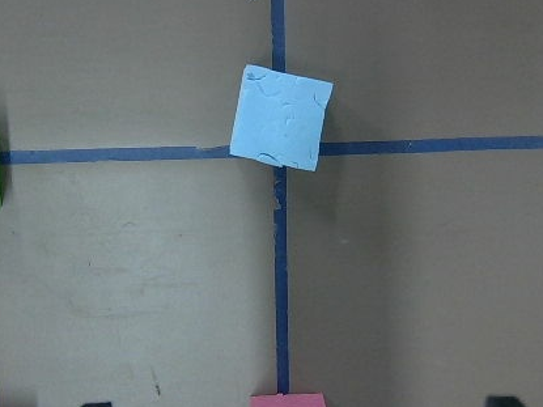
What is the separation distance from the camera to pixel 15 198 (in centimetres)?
46.3

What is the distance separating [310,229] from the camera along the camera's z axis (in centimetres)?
47.8

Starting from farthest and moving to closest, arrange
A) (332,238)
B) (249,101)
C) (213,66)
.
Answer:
(332,238)
(213,66)
(249,101)

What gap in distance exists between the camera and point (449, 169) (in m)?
0.472

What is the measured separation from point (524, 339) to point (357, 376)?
0.139m

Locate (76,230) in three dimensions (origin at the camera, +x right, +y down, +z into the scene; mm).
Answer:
(-151, 21, 470)

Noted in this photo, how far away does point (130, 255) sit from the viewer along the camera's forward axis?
0.476 metres

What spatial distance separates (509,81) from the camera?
45.9 cm

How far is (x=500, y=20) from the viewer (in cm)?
44.8

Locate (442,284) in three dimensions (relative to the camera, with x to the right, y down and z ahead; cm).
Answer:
(13.6, 6.5, 49.3)

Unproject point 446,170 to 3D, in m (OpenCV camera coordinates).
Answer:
(0.134, -0.025, 0.472)

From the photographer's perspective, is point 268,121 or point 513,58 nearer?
point 268,121

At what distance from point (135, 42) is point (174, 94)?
0.153ft

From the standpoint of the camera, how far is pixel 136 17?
43.7 centimetres

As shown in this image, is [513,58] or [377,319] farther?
[377,319]

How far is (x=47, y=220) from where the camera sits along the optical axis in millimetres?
467

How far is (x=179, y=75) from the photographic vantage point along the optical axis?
448mm

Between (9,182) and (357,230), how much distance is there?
0.269 metres

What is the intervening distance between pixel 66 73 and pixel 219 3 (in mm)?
124

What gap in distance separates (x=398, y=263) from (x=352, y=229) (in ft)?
0.153

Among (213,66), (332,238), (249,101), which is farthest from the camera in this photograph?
(332,238)

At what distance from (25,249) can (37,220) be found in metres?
0.025

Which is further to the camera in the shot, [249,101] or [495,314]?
[495,314]
